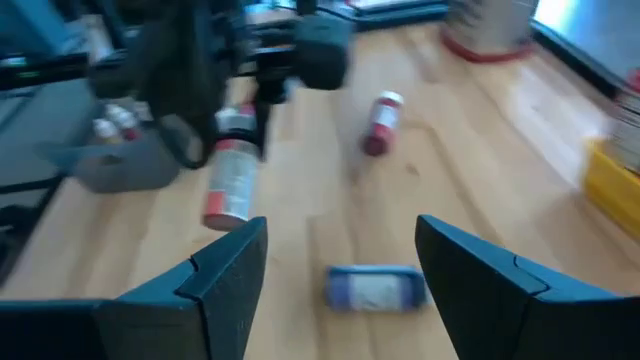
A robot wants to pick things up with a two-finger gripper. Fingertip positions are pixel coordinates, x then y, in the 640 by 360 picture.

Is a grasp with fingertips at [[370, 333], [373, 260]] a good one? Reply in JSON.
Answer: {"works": true}

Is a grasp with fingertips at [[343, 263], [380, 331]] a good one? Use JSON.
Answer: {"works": true}

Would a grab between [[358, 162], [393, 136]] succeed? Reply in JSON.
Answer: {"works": false, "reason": "finger_hits_object"}

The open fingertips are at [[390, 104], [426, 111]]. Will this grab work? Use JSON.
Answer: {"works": false, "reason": "finger_hits_object"}

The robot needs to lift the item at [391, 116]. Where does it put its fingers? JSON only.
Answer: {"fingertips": [[366, 125], [404, 132]]}

